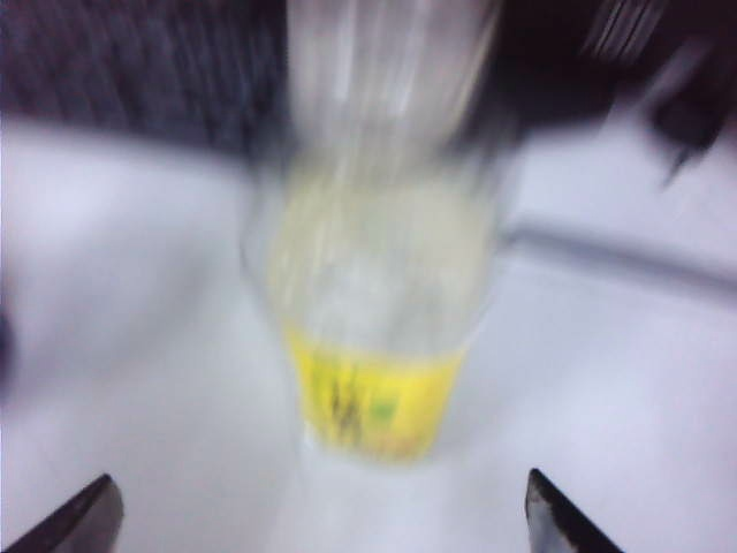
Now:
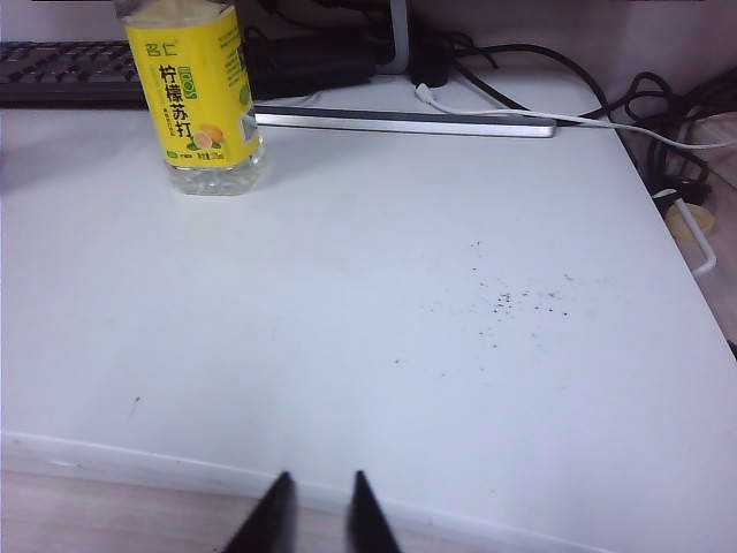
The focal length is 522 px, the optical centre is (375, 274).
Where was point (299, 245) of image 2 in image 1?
out of view
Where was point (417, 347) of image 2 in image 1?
out of view
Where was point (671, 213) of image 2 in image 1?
out of view
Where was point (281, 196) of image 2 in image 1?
[474, 493]
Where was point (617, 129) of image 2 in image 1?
out of view
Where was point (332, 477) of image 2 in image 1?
out of view
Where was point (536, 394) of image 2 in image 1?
out of view
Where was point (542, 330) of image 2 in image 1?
out of view
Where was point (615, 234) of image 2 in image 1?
out of view
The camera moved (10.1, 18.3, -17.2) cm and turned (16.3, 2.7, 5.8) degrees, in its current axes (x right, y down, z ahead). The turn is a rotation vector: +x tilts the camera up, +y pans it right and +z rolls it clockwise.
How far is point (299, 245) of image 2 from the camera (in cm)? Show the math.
Match in image 1: out of view, so can't triangulate
Depth ≈ 29.9 cm
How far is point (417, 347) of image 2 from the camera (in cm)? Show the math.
Match in image 1: out of view, so can't triangulate
Depth ≈ 23.8 cm
